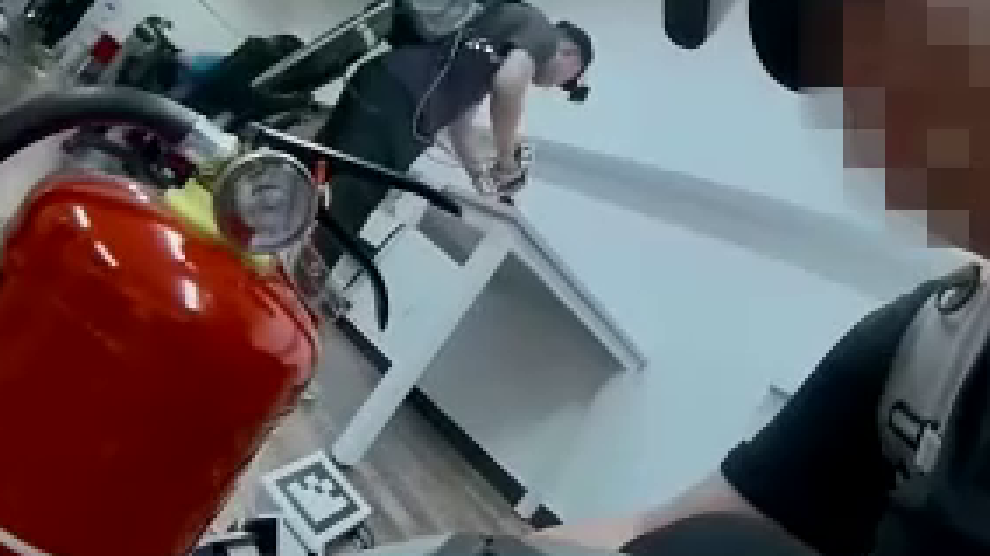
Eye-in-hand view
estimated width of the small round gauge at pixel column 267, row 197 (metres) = 0.04
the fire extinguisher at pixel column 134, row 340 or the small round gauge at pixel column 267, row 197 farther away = small round gauge
